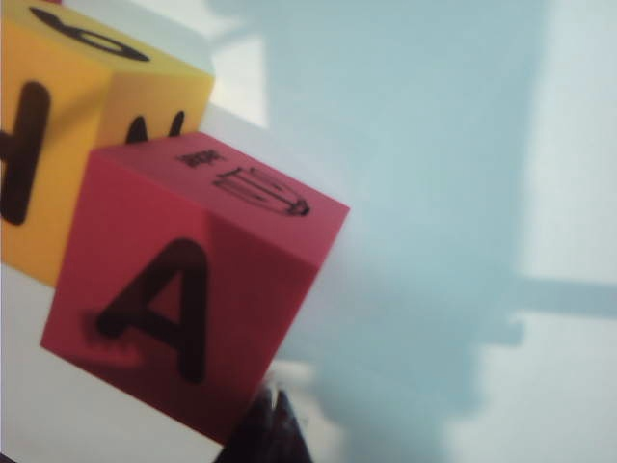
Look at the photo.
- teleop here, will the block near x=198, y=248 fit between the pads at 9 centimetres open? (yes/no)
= Yes.
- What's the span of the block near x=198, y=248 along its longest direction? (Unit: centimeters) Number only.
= 6.9
